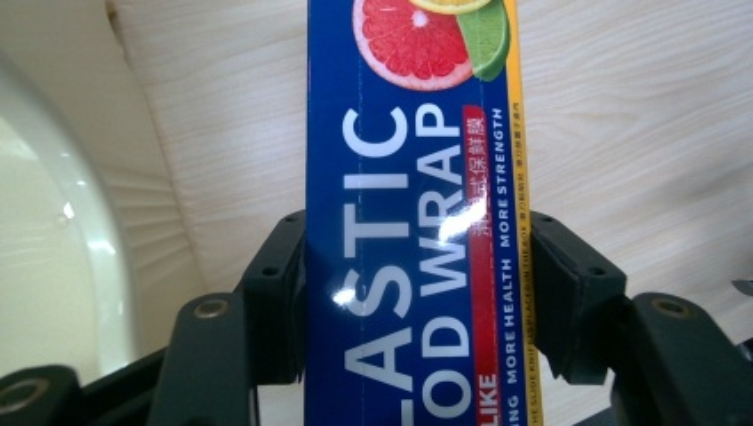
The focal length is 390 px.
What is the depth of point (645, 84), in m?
0.334
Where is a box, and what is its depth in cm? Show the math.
Position in the image: (421, 359)
Edge pixels: (308, 213), (528, 213)
Apparent span = 528 − 308 = 220 px
Physical span ≈ 5.0 cm
Distance = focal length × physical span ÷ apparent span = 390 × 5.0 ÷ 220 = 8.9 cm
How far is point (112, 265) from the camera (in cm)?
12.7
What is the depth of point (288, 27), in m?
0.266
